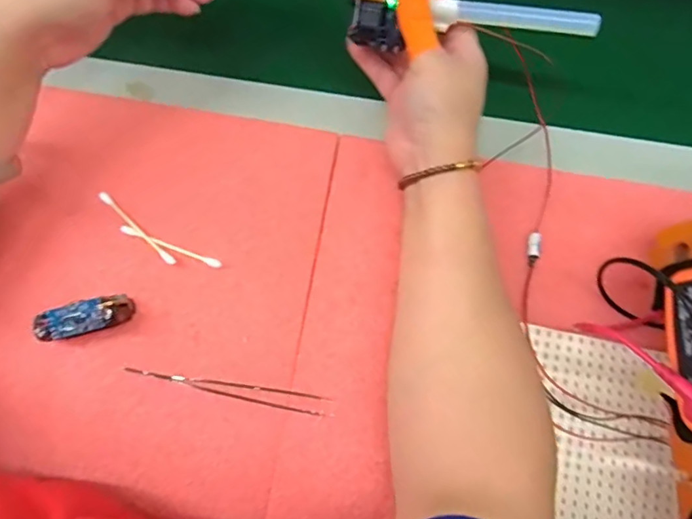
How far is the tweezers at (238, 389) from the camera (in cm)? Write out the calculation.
Opposite edges: (122, 368), (324, 409)
Real size across the line of sight ≈ 12.9 cm
Size in the image = √((324 − 122)² + (409 − 368)²) = 206 px
Focal length ≈ 520 px
Depth = focal length × real size / size in the image = 520 × 12.9 / 206 = 32.6 cm
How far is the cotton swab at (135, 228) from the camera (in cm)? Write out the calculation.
Opposite edges: (97, 194), (172, 265)
Real size across the line of sight ≈ 6.8 cm
Size in the image = √((172 − 97)² + (265 − 194)²) = 103 px
Depth = focal length × real size / size in the image = 520 × 6.8 / 103 = 34.3 cm
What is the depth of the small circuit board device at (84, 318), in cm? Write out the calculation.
Opposite edges: (32, 332), (135, 303)
Real size across the line of sight ≈ 6.7 cm
Size in the image = √((135 − 32)² + (332 − 303)²) = 107 px
Depth = focal length × real size / size in the image = 520 × 6.7 / 107 = 32.6 cm
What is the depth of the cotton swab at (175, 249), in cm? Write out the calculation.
Opposite edges: (119, 229), (221, 266)
Real size across the line of sight ≈ 7.2 cm
Size in the image = √((221 − 119)² + (266 − 229)²) = 109 px
Depth = focal length × real size / size in the image = 520 × 7.2 / 109 = 34.3 cm
